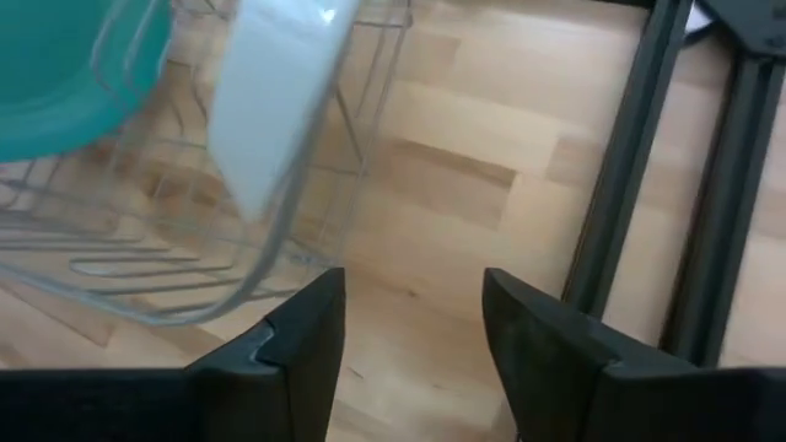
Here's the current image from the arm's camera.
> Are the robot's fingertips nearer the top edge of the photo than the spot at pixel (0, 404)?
yes
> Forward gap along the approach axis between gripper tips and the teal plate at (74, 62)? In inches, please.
8.6 in
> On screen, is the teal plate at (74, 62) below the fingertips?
no
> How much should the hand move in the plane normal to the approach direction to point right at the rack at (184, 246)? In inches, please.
left 6.4 in / down 2.6 in
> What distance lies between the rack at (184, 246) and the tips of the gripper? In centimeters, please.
24.6 cm
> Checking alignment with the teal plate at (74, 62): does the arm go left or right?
left
